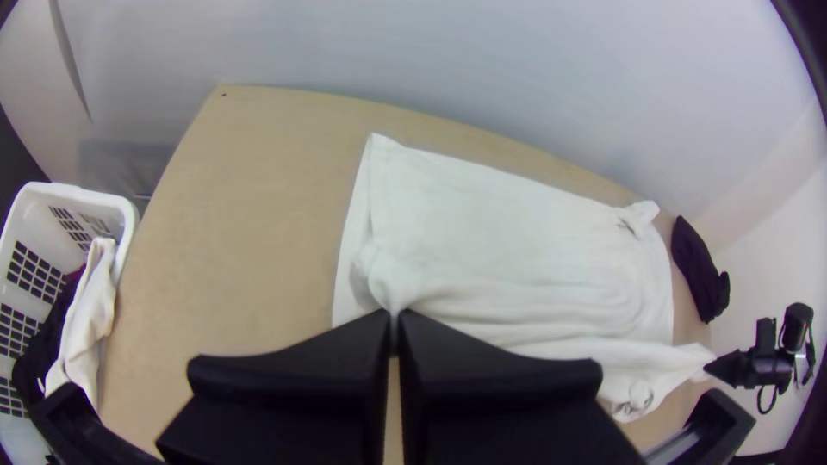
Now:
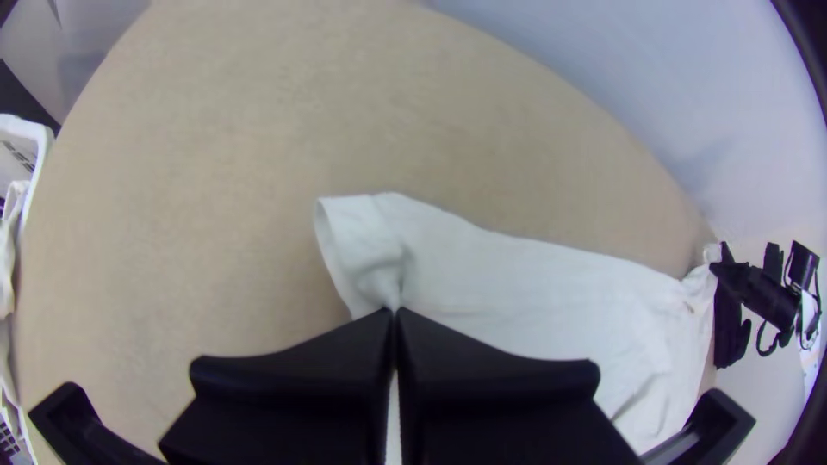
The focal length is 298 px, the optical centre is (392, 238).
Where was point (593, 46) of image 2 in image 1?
[511, 105]
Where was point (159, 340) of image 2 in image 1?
[268, 325]
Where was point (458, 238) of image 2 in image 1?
[435, 247]
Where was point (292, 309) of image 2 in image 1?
[351, 293]
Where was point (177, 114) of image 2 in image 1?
[258, 195]
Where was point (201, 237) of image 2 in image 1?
[292, 262]
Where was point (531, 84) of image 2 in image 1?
[470, 147]
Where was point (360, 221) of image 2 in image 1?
[381, 244]
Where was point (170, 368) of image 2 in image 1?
[277, 341]
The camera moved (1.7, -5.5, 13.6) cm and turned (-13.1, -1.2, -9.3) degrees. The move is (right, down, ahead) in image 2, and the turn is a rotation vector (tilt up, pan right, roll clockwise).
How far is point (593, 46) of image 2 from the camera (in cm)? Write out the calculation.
Same point in image 1: (511, 105)
Lens distortion: too large to triangulate
Depth by eye ≈ 22.0 cm
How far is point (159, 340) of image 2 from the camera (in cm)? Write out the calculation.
Same point in image 1: (268, 325)
Lens distortion: too large to triangulate
Depth by eye ≈ 12.1 cm
